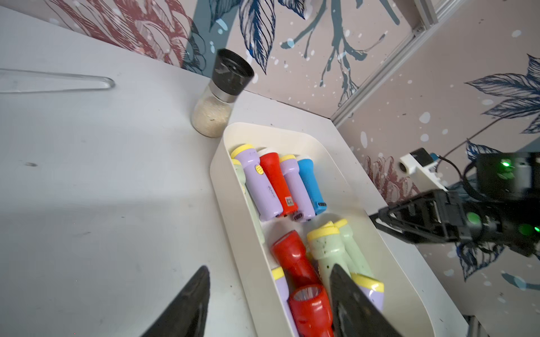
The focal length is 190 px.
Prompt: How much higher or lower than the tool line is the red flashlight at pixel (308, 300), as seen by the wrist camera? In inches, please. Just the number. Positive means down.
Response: +6

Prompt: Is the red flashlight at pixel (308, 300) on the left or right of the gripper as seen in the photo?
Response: right

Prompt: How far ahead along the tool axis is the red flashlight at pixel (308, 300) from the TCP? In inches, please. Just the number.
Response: 3

